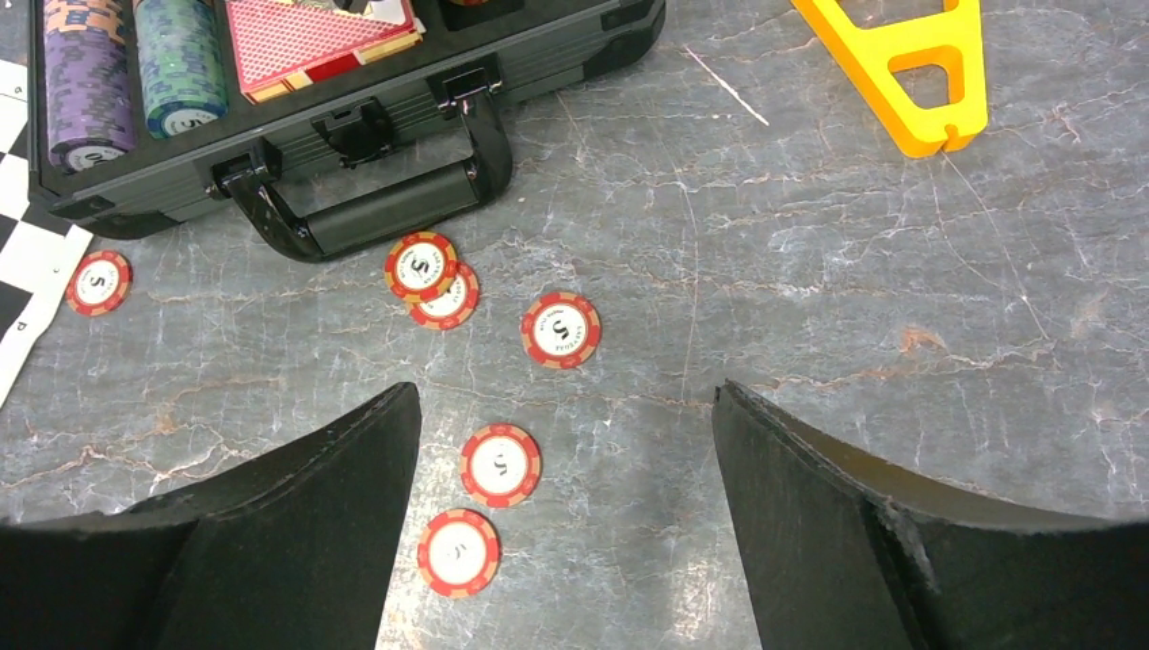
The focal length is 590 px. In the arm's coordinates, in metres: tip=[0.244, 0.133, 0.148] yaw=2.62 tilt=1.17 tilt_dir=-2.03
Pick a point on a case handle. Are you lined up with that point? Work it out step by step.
Case handle: at (412, 203)
Spot straight below the gripper: (605, 440)
Gap right in the picture: about -0.097 m
Gap up in the picture: about 0.119 m
Picture right, in the arm's axes = (cos(yaw), sin(yaw)) = (cos(2.62), sin(2.62)) = (-0.867, 0.498)
Picture up, in the arm's axes = (-sin(yaw), cos(yaw)) = (-0.498, -0.867)
Move = gap right * picture right + gap up * picture up = -0.097 * (-0.867, 0.498) + 0.119 * (-0.498, -0.867) = (0.025, -0.151) m
Target = tip + move = (0.244, 0.133) + (0.025, -0.151) = (0.269, -0.018) m
Distance to move = sqrt(0.025^2 + (-0.151)^2) = 0.153 m
Lined up (within 0.02 m)? 0.153 >= 0.02, so no
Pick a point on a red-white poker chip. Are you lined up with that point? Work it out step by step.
Red-white poker chip: at (500, 467)
Spot straight below the gripper: (605, 440)
Gap right in the picture: about -0.051 m
Gap up in the picture: about -0.013 m
Picture right, in the arm's axes = (cos(yaw), sin(yaw)) = (cos(2.62), sin(2.62)) = (-0.867, 0.498)
Picture up, in the arm's axes = (-sin(yaw), cos(yaw)) = (-0.498, -0.867)
Move = gap right * picture right + gap up * picture up = -0.051 * (-0.867, 0.498) + (-0.013) * (-0.498, -0.867) = (0.051, -0.014) m
Target = tip + move = (0.244, 0.133) + (0.051, -0.014) = (0.295, 0.119) m
Distance to move = sqrt(0.051^2 + (-0.014)^2) = 0.053 m
Lined up (within 0.02 m)? 0.053 >= 0.02, so no
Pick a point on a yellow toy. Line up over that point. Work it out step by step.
Yellow toy: at (935, 39)
Spot straight below the gripper: (605, 440)
Gap right in the picture: about 0.173 m
Gap up in the picture: about 0.197 m
Picture right, in the arm's axes = (cos(yaw), sin(yaw)) = (cos(2.62), sin(2.62)) = (-0.867, 0.498)
Picture up, in the arm's axes = (-sin(yaw), cos(yaw)) = (-0.498, -0.867)
Move = gap right * picture right + gap up * picture up = 0.173 * (-0.867, 0.498) + 0.197 * (-0.498, -0.867) = (-0.248, -0.085) m
Target = tip + move = (0.244, 0.133) + (-0.248, -0.085) = (-0.004, 0.048) m
Distance to move = sqrt((-0.248)^2 + (-0.085)^2) = 0.262 m
Lined up before moving (within 0.02 m)? 0.262 >= 0.02, so no
